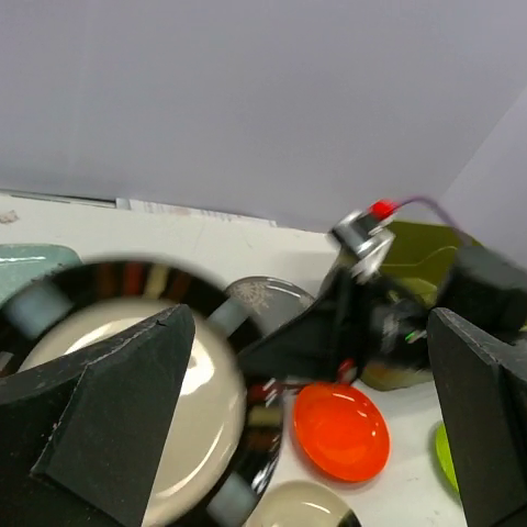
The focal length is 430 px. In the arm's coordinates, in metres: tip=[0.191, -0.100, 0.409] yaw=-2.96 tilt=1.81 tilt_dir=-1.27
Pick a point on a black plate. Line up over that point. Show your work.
Black plate: at (8, 339)
Spot straight below the gripper: below the image
Offset right in the image ≈ -0.136 m
Offset up in the image ≈ 0.089 m
Image right, in the arm's axes = (cos(yaw), sin(yaw)) = (cos(-2.96), sin(-2.96)) = (-0.984, -0.181)
Image up, in the arm's axes = (-sin(yaw), cos(yaw)) = (0.181, -0.984)
Move = offset right · image right + offset up · image up = -0.136 · (-0.984, -0.181) + 0.089 · (0.181, -0.984) = (0.150, -0.063) m
New position = tip + move = (0.191, -0.100) + (0.150, -0.063) = (0.341, -0.163) m
Length of the move = √(0.150² + (-0.063)²) = 0.163 m
Lined up to begin with (within 0.02 m)? 0.163 ≥ 0.02, so no
